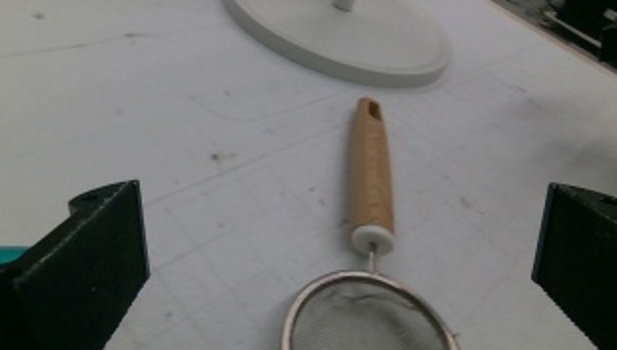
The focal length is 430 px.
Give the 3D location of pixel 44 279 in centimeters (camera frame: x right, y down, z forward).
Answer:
(-3.8, 1.5, 6.1)

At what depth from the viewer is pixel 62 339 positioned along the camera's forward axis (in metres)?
0.065

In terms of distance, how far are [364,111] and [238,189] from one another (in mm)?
102

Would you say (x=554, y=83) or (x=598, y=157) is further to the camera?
(x=554, y=83)

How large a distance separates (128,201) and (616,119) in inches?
18.75

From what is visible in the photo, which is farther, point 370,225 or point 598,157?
point 598,157

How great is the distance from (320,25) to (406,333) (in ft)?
0.816

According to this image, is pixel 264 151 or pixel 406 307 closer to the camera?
pixel 406 307

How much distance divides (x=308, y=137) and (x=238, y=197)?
69 mm

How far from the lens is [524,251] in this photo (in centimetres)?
24.5

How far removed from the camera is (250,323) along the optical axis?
0.166m

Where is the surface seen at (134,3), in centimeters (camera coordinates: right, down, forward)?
(-12.6, -12.4, 31.1)

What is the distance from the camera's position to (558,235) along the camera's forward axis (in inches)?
3.56

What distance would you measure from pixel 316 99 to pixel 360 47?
0.254 ft

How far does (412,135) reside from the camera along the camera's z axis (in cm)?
29.4

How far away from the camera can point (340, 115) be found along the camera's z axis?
286mm

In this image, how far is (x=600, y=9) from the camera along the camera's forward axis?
2.532 meters

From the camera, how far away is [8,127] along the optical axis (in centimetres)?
19.8

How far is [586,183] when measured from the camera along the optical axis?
31.7 cm

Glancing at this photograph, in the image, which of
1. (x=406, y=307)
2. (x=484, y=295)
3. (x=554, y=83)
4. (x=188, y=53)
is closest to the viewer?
(x=406, y=307)

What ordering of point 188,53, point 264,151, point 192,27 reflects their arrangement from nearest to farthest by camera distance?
point 264,151
point 188,53
point 192,27

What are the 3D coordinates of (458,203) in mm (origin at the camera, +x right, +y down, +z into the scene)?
(88, 16, 257)

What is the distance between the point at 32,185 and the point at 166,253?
6.5cm
